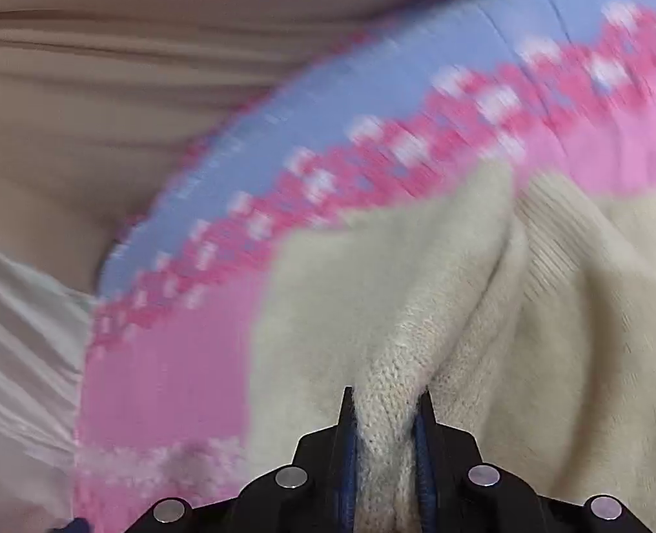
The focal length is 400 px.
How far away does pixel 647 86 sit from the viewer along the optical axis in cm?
20.8

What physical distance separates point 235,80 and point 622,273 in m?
0.600

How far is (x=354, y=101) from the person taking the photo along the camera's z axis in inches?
16.79

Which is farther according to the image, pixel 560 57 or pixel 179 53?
pixel 179 53

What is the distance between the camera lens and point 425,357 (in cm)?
11.6

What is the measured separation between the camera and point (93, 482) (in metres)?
0.523

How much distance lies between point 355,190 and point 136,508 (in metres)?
0.475

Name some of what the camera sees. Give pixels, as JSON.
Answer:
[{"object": "cream knit garment", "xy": [611, 359]}]

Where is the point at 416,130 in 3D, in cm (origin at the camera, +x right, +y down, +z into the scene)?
(7.8, -12.6, 34.6)

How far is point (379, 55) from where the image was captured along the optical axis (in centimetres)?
44.4

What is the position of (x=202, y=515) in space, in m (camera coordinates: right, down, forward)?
(-0.029, 0.052, 0.070)

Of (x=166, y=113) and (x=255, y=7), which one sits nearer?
(x=255, y=7)

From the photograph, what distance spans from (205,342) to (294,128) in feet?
0.913

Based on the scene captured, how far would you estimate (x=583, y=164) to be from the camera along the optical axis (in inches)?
9.08

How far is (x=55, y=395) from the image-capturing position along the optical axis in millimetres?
668

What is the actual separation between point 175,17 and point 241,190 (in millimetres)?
264

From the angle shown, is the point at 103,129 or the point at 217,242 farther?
the point at 103,129

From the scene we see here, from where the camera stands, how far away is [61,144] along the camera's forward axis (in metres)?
0.593
